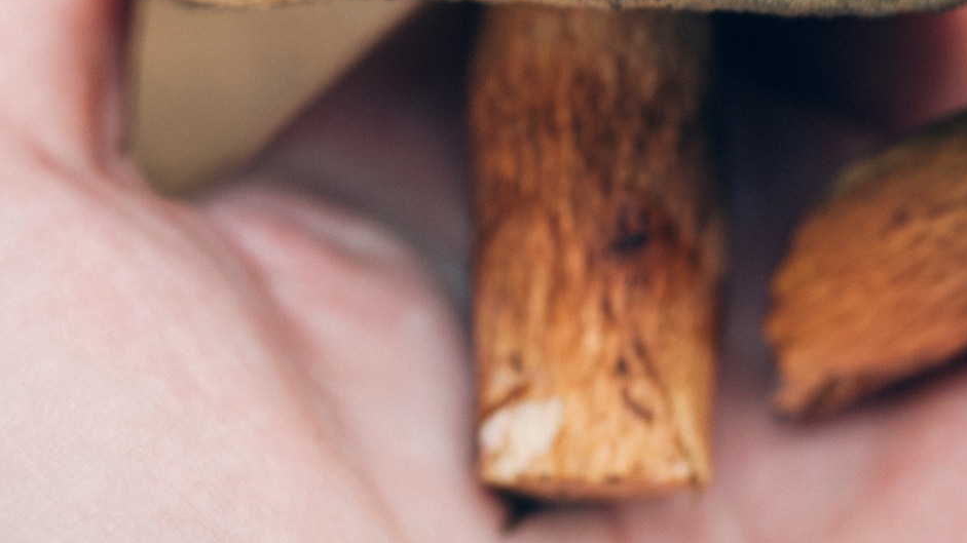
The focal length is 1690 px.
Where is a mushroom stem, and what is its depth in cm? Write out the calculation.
Location: (592, 251)
Edge pixels: (588, 11), (596, 496)
Size in pixels = sqrt((596 - 588)^2 + (496 - 11)^2) = 485 px
True size: about 4.2 cm
Depth = focal length * true size / size in pixels = 1690 * 4.2 / 485 = 14.6 cm
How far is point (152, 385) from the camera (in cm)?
12.9
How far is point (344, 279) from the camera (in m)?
0.16
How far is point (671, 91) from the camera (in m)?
0.15
